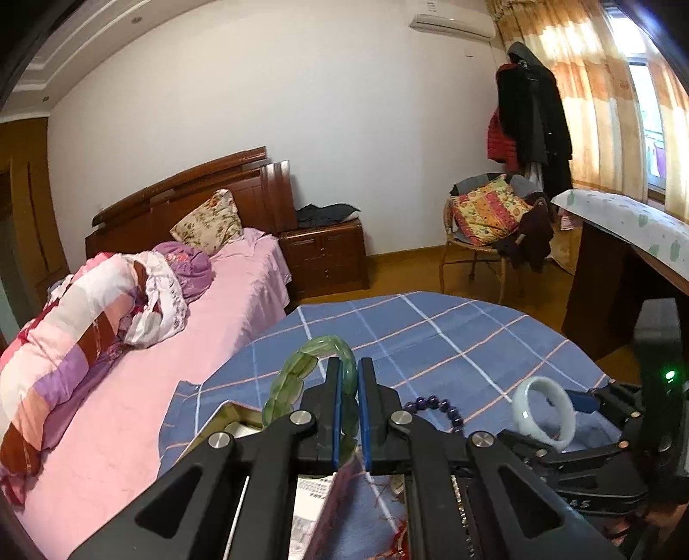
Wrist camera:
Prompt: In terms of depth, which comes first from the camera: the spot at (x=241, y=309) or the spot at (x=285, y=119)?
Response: The spot at (x=241, y=309) is nearer.

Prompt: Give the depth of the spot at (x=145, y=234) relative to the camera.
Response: The depth is 1.55 m.

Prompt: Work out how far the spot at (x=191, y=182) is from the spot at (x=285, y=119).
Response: 0.81 m

